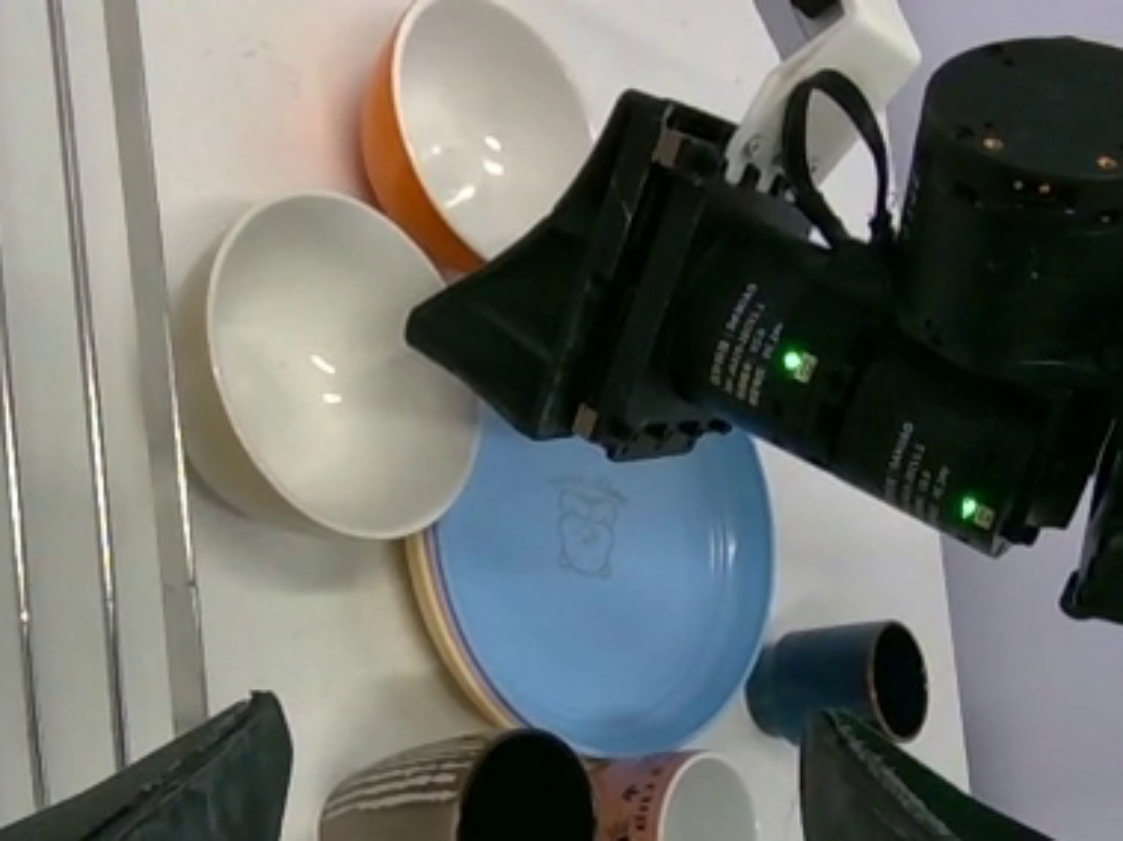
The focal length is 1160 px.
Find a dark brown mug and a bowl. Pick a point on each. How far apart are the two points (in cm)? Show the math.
Dark brown mug: at (416, 824), depth: about 36.6 cm
Bowl: at (315, 419), depth: about 43.8 cm
Offset in the image plane: about 14.7 cm
Depth offset = 43.8 - 36.6 = 7.2 cm
Distance = sqrt(offset in the image plane^2 + depth offset^2) = sqrt(14.7^2 + 7.2^2) = 16.4 cm
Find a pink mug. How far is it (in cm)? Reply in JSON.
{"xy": [680, 833], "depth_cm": 47.0}
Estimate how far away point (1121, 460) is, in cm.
26.8
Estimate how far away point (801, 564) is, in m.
0.693
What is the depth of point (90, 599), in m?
0.364
